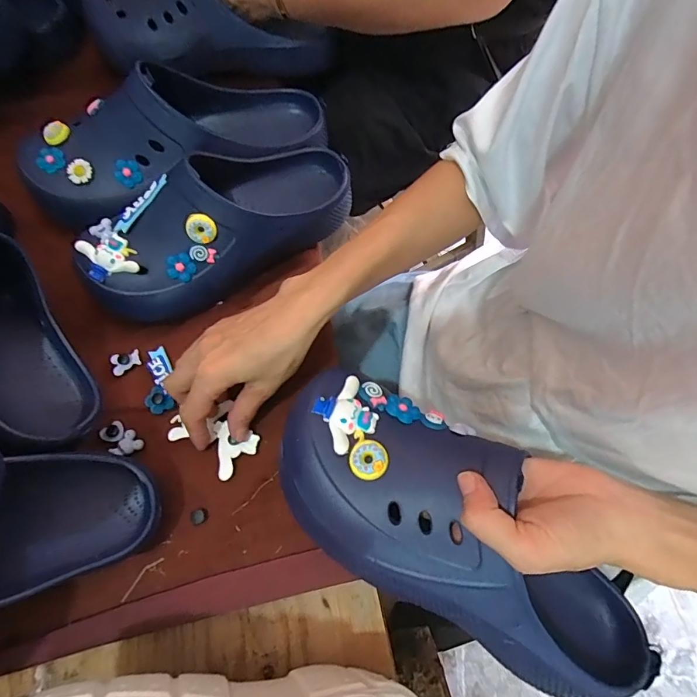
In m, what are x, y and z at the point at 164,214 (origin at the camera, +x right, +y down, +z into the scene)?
(-0.162, -0.118, 0.378)

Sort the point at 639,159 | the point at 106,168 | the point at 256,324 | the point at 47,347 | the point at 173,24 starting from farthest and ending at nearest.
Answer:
1. the point at 173,24
2. the point at 106,168
3. the point at 47,347
4. the point at 256,324
5. the point at 639,159

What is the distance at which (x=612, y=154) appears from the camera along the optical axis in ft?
0.81

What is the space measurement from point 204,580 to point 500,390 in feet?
0.95

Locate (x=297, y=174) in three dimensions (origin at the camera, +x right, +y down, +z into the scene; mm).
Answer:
(-52, -178, 438)

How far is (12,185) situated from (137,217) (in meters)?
0.25

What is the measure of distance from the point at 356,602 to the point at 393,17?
550 mm

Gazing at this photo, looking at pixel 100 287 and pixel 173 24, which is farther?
pixel 173 24

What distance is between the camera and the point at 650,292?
0.703 ft

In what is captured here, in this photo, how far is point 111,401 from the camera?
39.3 centimetres

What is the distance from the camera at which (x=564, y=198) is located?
0.946 feet

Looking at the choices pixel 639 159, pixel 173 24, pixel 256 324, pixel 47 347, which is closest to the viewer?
pixel 639 159

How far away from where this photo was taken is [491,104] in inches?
13.24

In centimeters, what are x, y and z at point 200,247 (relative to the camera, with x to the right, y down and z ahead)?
(-12.7, -8.7, 36.9)

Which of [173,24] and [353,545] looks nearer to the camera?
[353,545]

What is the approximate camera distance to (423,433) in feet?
0.94

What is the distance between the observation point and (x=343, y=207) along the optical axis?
422mm

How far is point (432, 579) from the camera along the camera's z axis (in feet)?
0.84

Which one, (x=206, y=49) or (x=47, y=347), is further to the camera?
(x=206, y=49)

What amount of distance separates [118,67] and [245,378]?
0.49 meters

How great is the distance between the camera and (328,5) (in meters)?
0.45

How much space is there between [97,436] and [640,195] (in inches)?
16.68

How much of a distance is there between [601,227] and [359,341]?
295mm
